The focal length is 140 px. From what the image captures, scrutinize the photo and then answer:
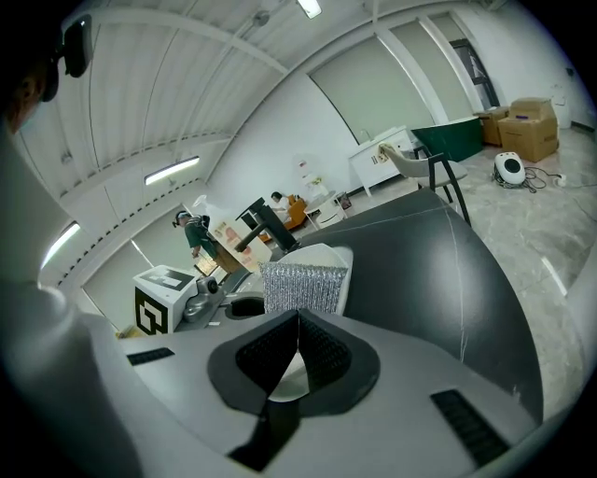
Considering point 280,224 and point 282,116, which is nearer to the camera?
point 280,224

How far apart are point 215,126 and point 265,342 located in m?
3.719

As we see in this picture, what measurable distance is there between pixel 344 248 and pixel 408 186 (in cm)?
223.9

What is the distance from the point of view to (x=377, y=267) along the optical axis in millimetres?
191

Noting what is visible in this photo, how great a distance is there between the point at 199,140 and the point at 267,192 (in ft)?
6.297

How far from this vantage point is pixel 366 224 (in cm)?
29.5

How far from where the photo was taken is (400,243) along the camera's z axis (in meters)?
0.193

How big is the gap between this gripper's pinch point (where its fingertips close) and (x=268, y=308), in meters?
0.056

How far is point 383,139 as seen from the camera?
1741mm

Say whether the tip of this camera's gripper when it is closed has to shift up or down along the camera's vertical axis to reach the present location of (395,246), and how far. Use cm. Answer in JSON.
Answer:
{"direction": "up", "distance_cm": 4.2}

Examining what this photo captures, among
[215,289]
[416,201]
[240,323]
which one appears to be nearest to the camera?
[240,323]

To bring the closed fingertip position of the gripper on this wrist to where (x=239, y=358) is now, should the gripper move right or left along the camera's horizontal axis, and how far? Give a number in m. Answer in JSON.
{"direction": "left", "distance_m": 0.019}

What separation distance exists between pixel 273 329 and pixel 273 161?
3.377 metres

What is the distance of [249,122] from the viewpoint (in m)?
2.527

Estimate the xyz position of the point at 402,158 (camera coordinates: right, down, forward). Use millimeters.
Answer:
(704, -560, 759)

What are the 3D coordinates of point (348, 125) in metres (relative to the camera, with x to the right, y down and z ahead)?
(0.892, -2.093, 2.089)

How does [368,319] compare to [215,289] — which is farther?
[215,289]

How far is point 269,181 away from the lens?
10.419 ft

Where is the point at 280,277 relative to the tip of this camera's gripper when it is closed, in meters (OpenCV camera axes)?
(-0.013, -0.013, 0.039)

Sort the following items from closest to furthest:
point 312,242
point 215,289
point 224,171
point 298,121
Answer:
point 215,289 → point 312,242 → point 298,121 → point 224,171

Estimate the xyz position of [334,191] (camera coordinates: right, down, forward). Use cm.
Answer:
(56.4, -78.1, 218.3)

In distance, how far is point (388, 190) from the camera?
1967 mm

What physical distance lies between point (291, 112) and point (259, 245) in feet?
10.039

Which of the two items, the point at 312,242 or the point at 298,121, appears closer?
the point at 312,242

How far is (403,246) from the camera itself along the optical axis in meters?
0.184

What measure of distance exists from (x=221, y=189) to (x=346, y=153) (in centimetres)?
350.2

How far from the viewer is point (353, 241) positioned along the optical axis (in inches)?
10.97
